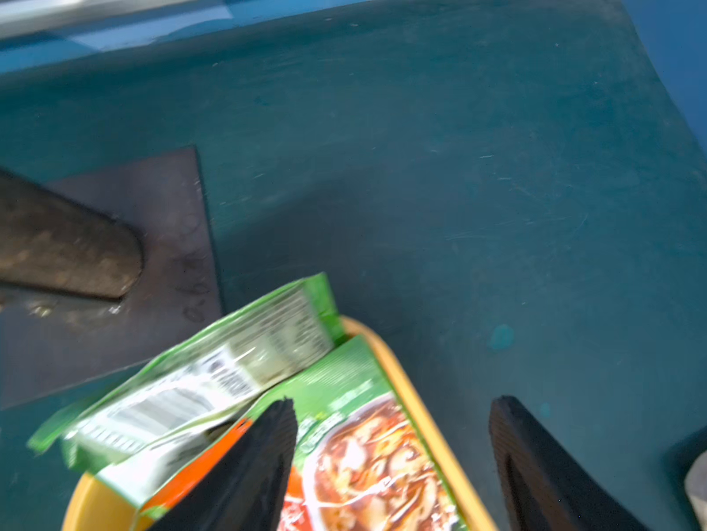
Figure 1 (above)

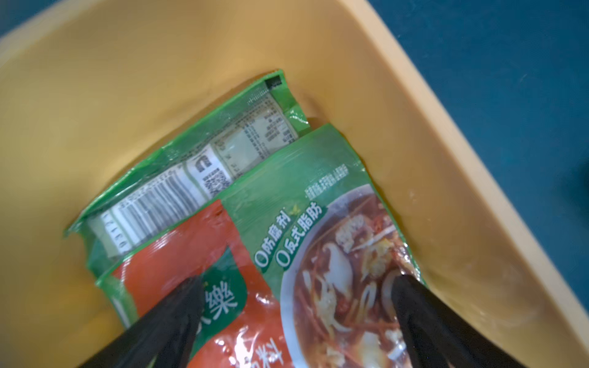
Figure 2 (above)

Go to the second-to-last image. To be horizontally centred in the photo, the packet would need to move right.
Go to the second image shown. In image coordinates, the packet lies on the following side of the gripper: left.
